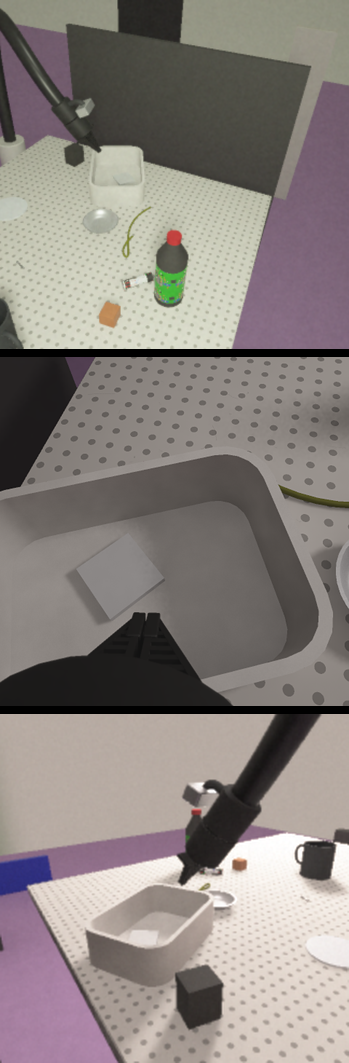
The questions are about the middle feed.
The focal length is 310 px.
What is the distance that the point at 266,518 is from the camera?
233 millimetres

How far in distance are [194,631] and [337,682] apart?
108 mm

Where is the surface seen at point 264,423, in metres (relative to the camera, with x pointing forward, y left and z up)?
(0.335, -0.098, 0.117)

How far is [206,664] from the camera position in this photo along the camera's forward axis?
22.9cm

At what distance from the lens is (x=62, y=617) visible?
250 mm

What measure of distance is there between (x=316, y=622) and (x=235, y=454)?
128mm

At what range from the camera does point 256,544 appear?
0.27 metres

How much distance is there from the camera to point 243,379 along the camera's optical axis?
0.37 m

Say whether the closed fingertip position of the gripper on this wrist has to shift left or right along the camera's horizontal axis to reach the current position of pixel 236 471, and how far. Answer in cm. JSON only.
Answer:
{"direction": "right", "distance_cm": 6.1}

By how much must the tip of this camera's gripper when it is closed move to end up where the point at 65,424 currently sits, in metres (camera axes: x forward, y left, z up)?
(0.222, 0.110, 0.159)

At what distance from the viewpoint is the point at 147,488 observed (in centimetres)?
25.1

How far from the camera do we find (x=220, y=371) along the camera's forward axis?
0.38 meters

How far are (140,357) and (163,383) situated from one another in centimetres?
5.7

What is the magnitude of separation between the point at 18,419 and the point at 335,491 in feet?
1.74

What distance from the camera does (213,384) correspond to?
366mm

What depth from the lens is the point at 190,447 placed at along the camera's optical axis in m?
0.33

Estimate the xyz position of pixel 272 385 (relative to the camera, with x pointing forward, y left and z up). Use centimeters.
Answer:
(36.0, -11.5, 17.0)

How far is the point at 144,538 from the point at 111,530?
0.105 feet

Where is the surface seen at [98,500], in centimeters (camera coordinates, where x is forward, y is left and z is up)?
(25.1, 6.1, 2.5)

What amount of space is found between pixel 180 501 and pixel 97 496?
2.95 inches

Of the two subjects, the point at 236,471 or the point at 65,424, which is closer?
the point at 236,471
